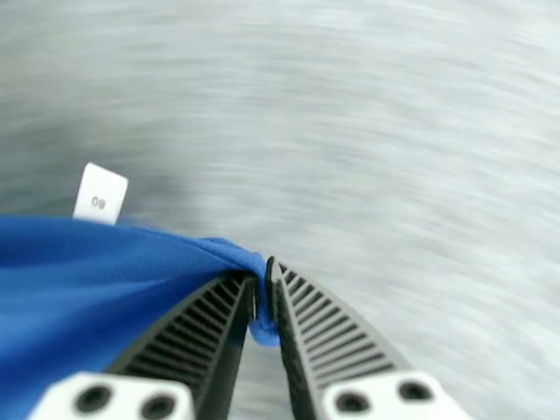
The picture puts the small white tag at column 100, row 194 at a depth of 14.6 centimetres.
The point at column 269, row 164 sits 15.3 centimetres from the camera.
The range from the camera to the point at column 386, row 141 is 15.9 centimetres.
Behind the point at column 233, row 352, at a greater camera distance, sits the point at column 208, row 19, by 4.4 centimetres.
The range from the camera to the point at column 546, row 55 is 16.8 centimetres.
